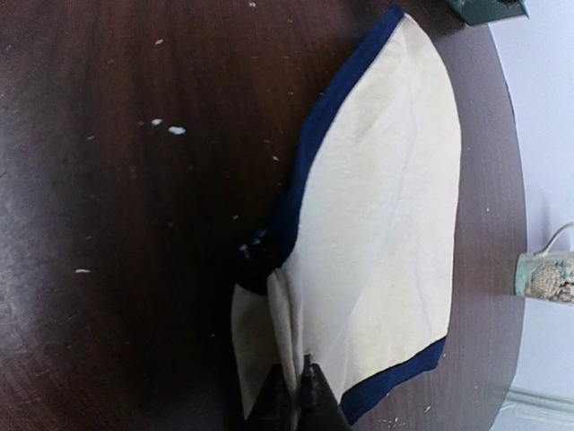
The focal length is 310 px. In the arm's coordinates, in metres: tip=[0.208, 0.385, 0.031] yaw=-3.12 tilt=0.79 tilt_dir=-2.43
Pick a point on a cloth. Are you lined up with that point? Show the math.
Cloth: pixel (345, 283)
Where the gripper would land, going straight down: (270, 361)
Error right in the picture ≈ 0.039 m
Error up in the picture ≈ 0.025 m
Picture right, in the arm's axes = (cos(yaw), sin(yaw)) = (cos(-3.12), sin(-3.12)) = (-1.000, -0.022)
Picture up, in the arm's axes = (-sin(yaw), cos(yaw)) = (0.022, -1.000)
Move = error right * picture right + error up * picture up = 0.039 * (-1.000, -0.022) + 0.025 * (0.022, -1.000) = (-0.038, -0.026) m
New position = tip + move = (0.208, 0.385) + (-0.038, -0.026) = (0.170, 0.359) m
Distance to move = sqrt((-0.038)^2 + (-0.026)^2) = 0.046 m
Lined up (within 0.02 m)? 0.046 >= 0.02, so no
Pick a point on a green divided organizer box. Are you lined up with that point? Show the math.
Green divided organizer box: pixel (477, 13)
Where the gripper would land, going straight down: (270, 361)
Error right in the picture ≈ 0.261 m
Error up in the picture ≈ 0.289 m
Picture right, in the arm's axes = (cos(yaw), sin(yaw)) = (cos(-3.12), sin(-3.12)) = (-1.000, -0.022)
Picture up, in the arm's axes = (-sin(yaw), cos(yaw)) = (0.022, -1.000)
Move = error right * picture right + error up * picture up = 0.261 * (-1.000, -0.022) + 0.289 * (0.022, -1.000) = (-0.255, -0.295) m
New position = tip + move = (0.208, 0.385) + (-0.255, -0.295) = (-0.047, 0.090) m
Distance to move = sqrt((-0.255)^2 + (-0.295)^2) = 0.390 m
Lined up (within 0.02 m)? 0.390 >= 0.02, so no
